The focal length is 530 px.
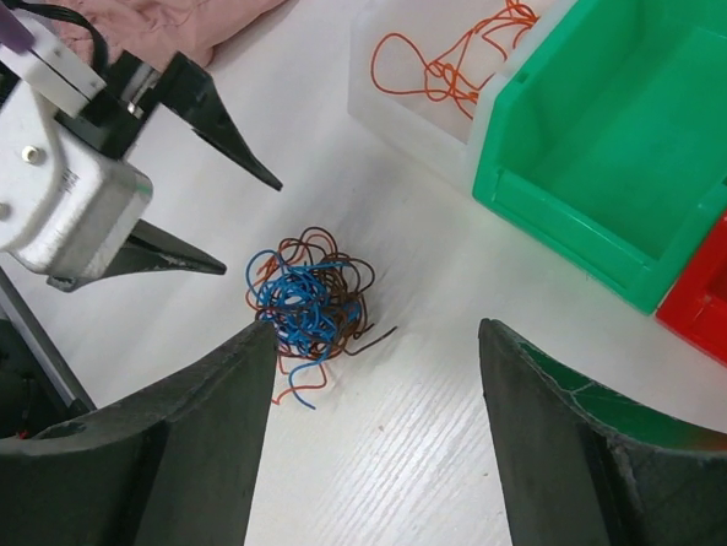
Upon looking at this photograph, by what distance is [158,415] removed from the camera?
0.269ft

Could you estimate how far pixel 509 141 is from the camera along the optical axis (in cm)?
28.8

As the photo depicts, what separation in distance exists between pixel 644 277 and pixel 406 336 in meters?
0.147

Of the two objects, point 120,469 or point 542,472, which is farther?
point 542,472

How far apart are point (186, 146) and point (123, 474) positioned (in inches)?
18.63

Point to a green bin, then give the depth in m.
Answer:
(560, 225), 0.278 m

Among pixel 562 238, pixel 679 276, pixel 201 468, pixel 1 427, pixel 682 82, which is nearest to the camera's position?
pixel 201 468

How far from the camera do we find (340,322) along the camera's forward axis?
33.6 centimetres

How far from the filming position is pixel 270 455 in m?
0.362

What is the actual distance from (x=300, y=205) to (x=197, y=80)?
199mm

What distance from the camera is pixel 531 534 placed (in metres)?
0.099

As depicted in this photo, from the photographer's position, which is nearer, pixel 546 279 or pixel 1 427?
pixel 546 279

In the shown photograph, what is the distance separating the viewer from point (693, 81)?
0.307 meters

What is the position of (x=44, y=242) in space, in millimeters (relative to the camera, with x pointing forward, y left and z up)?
(163, 97, 9)

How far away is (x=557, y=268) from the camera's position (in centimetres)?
31.4

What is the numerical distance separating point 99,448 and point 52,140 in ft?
0.434

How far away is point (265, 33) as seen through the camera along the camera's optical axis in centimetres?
49.4

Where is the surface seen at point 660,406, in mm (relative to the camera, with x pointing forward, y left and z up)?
(270, -155, -70)
